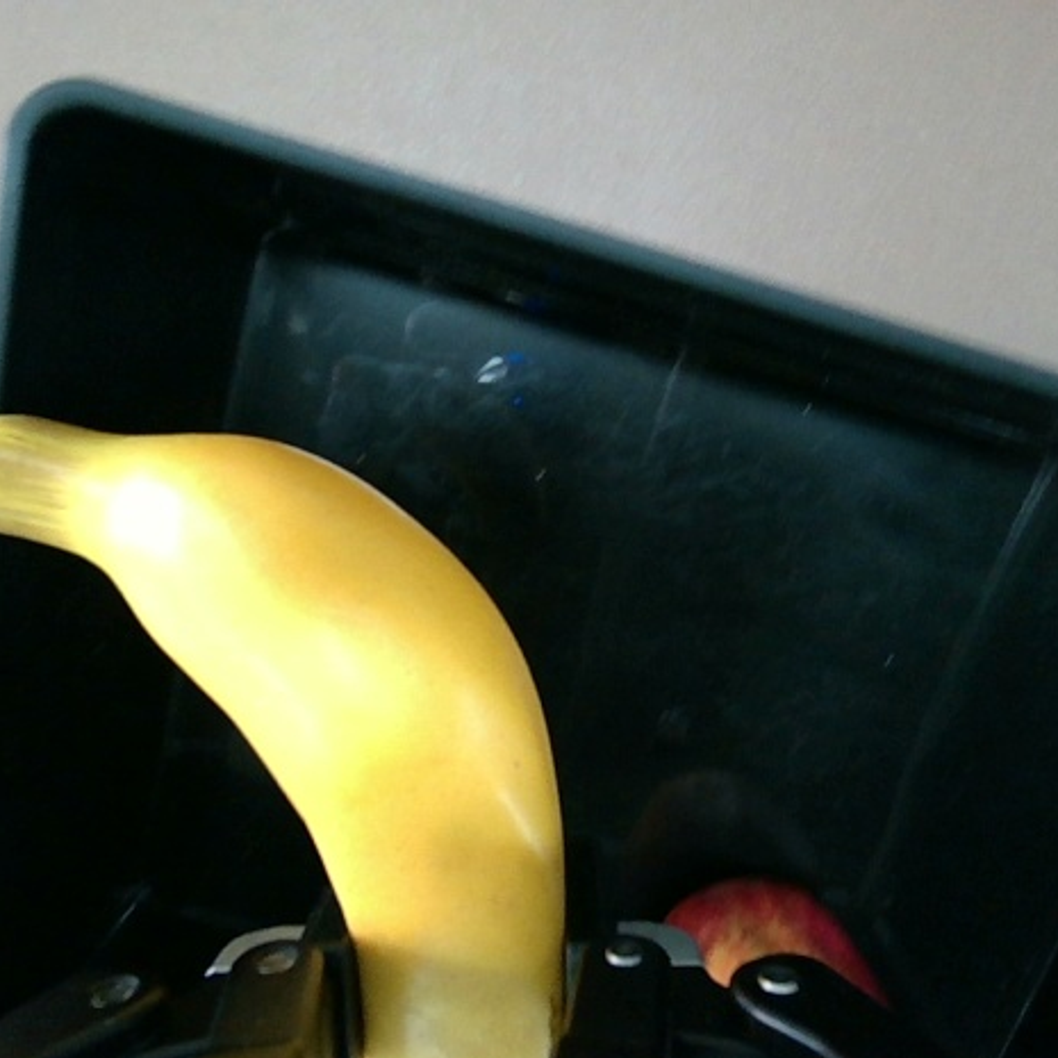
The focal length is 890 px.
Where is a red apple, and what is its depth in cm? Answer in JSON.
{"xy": [738, 920], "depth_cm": 25.1}
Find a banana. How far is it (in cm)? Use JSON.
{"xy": [328, 624], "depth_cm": 11.1}
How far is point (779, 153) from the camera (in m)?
0.229
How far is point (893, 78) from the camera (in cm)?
22.4
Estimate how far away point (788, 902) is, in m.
0.262
